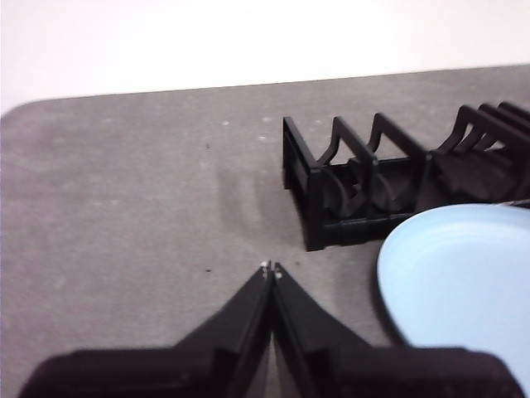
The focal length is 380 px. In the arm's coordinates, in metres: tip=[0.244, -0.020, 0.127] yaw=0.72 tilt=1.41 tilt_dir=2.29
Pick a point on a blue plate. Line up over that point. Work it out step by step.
Blue plate: pixel (460, 283)
Spot straight below the gripper: below the picture
Gap right in the picture ≈ 0.143 m
Gap up in the picture ≈ 0.125 m
Picture right, in the arm's axes = (cos(yaw), sin(yaw)) = (cos(0.72), sin(0.72)) = (0.752, 0.659)
Picture up, in the arm's axes = (-sin(yaw), cos(yaw)) = (-0.659, 0.752)
Move = gap right × picture right + gap up × picture up = 0.143 × (0.752, 0.659) + 0.125 × (-0.659, 0.752) = (0.025, 0.188) m
Goal = tip + move = (0.244, -0.020) + (0.025, 0.188) = (0.269, 0.168) m
Distance to move = √(0.025² + 0.188²) = 0.190 m
Lined up before the move (within 0.02 m)? 0.190 ≥ 0.02, so no
